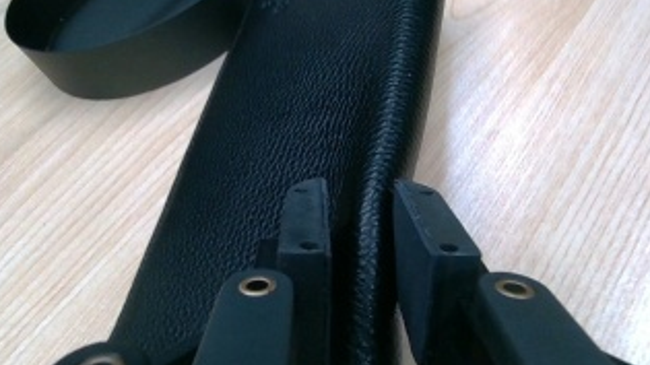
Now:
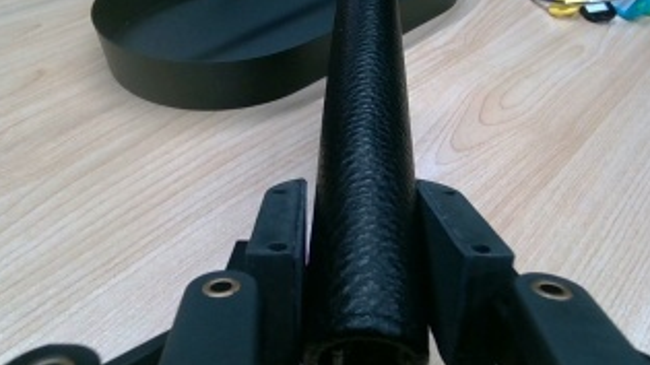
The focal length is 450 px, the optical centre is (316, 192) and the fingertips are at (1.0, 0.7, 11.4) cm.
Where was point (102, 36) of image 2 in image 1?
[24, 47]
